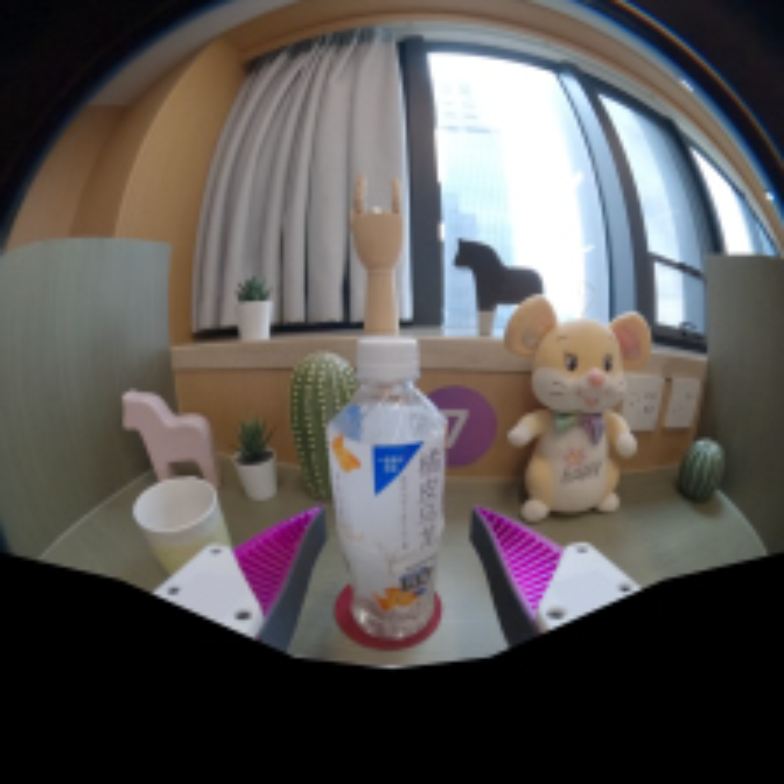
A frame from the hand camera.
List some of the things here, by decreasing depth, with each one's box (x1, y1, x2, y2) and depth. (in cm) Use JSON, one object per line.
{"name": "wooden hand model", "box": [350, 175, 402, 336], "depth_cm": 44.7}
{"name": "small potted succulent", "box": [238, 276, 273, 340], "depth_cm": 42.4}
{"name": "black horse figurine", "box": [455, 238, 542, 332], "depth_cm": 41.6}
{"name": "purple round sign", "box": [430, 385, 497, 466], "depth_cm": 41.0}
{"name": "small potted succulent", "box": [234, 416, 276, 500], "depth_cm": 36.8}
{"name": "white wall socket", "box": [620, 374, 665, 430], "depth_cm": 34.7}
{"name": "pink horse figurine", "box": [122, 392, 220, 486], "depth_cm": 34.0}
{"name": "green cactus", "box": [290, 350, 357, 500], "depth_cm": 33.8}
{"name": "plush mouse toy", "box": [504, 294, 651, 522], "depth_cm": 28.1}
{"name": "white paper cup", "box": [133, 476, 231, 574], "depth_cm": 24.1}
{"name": "red round coaster", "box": [336, 584, 441, 651], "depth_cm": 21.7}
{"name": "clear plastic bottle", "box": [326, 336, 448, 640], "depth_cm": 13.0}

